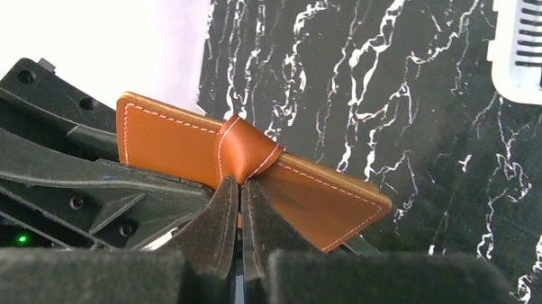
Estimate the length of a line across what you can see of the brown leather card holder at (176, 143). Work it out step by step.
True size ~ 10.2 cm
Opposite edges: (117, 112), (370, 223)
Apparent size = sqrt((370 - 117)**2 + (223 - 112)**2) = 276 px
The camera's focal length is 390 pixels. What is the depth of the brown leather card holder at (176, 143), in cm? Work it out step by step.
Distance = focal length * true size / apparent size = 390 * 10.2 / 276 = 14.4 cm
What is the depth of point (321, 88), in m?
0.478
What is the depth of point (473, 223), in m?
0.335
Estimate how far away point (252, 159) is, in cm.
13.4
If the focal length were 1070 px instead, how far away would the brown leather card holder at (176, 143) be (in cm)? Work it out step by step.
Distance = focal length * true size / apparent size = 1070 * 10.2 / 276 = 39.5 cm
